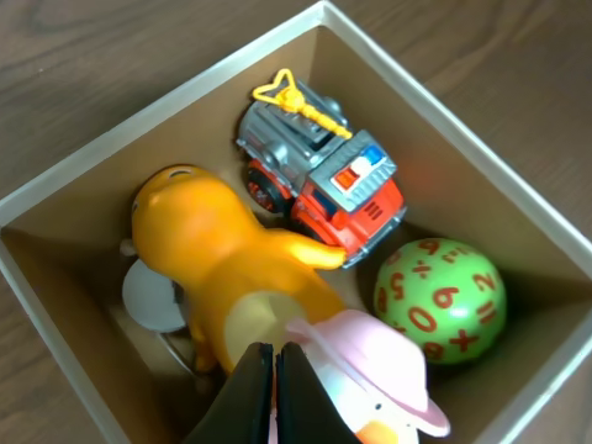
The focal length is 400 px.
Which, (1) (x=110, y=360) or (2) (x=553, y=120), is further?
(2) (x=553, y=120)

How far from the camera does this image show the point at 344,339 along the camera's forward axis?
0.139 m

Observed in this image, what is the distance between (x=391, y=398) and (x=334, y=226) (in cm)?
10.3

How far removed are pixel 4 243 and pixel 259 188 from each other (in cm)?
13.3

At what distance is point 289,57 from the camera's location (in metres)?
0.207

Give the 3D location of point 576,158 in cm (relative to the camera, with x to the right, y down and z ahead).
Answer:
(20.6, -4.7, 30.8)

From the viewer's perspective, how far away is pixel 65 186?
16.8cm

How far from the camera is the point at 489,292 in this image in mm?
200

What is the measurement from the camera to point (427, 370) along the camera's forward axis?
0.768 ft

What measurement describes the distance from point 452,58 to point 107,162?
280mm

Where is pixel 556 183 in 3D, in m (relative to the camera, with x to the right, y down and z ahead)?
(0.187, -0.028, 0.300)

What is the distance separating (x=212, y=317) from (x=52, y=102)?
0.216m

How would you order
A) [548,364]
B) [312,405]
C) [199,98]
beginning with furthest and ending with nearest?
[199,98], [548,364], [312,405]

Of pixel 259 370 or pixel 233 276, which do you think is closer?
pixel 259 370

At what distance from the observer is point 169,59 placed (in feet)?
0.999

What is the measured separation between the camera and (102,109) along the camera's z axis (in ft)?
0.937

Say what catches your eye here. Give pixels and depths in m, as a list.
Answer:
- pale disc (153, 296): 0.226 m
- orange duck-like toy (204, 241): 0.188 m
- pink hat (371, 363): 0.134 m
- green ball (440, 300): 0.198 m

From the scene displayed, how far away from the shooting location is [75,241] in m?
0.202
